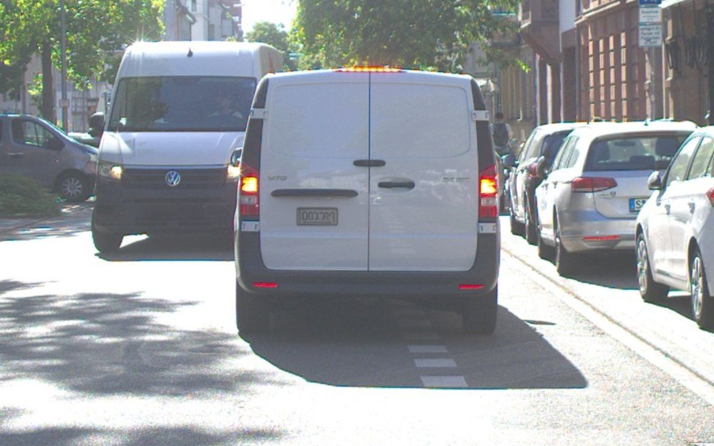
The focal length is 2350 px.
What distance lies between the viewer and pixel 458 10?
5370 centimetres

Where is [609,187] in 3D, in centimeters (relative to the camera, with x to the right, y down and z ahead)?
(240, -34, 2241)

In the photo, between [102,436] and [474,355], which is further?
[474,355]

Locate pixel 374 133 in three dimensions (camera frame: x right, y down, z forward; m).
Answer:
(0.12, -0.61, 16.13)

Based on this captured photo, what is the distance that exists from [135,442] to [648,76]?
40.9 m

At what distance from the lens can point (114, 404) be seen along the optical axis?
42.6 ft

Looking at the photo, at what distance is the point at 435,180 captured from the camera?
1610 cm

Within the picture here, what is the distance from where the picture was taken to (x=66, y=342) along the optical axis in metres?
16.5

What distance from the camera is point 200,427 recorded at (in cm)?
1191

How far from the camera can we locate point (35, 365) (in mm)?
15091

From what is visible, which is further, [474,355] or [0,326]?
[0,326]

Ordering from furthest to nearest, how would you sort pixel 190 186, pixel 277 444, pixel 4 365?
pixel 190 186
pixel 4 365
pixel 277 444

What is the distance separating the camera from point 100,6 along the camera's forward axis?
2775 inches

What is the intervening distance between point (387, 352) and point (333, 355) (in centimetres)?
42

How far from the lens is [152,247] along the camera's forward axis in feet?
94.7

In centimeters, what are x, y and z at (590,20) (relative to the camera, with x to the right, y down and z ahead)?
(630, -543, 6335)

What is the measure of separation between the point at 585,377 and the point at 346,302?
3.26 meters

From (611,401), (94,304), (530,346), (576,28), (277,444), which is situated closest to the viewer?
(277,444)

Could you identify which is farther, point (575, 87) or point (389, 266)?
point (575, 87)

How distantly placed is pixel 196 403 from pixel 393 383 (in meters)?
1.39

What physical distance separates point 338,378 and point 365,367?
687 mm

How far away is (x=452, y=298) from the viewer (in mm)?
16065

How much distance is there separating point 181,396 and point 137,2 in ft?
191
